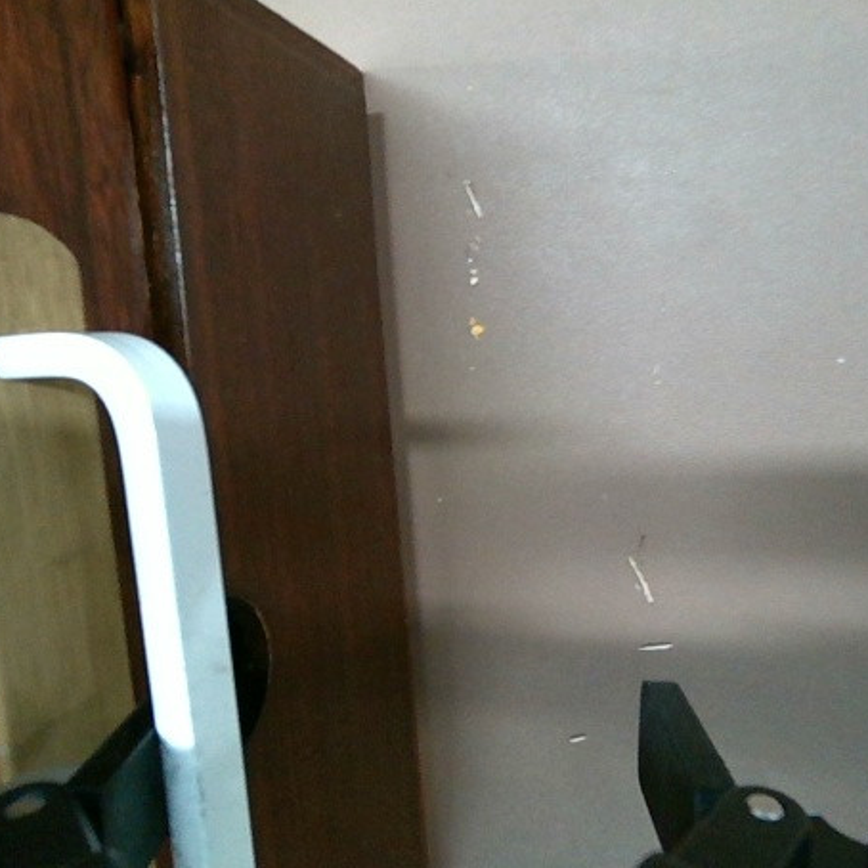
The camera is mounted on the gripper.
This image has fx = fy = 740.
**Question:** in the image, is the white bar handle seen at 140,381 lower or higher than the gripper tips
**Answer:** higher

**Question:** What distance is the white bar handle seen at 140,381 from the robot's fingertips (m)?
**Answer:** 0.093m

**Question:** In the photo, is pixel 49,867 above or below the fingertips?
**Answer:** below

